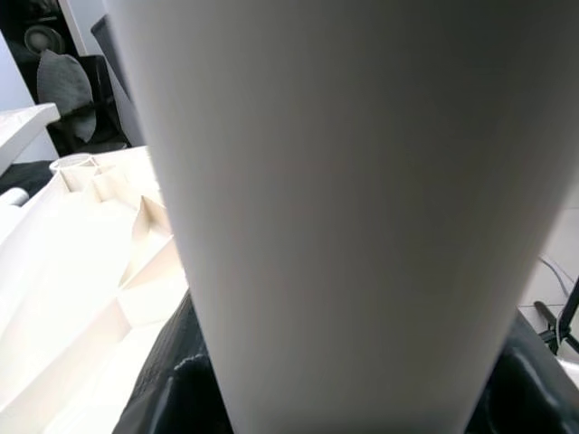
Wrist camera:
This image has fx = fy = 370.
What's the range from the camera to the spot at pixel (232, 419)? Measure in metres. 0.063 m
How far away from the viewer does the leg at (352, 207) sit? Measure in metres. 0.043 m
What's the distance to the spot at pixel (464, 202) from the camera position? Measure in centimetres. 4.4 cm
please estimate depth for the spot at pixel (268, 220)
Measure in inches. 1.8 in
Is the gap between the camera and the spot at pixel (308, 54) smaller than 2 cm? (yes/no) no
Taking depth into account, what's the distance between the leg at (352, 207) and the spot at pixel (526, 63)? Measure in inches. 0.9 in
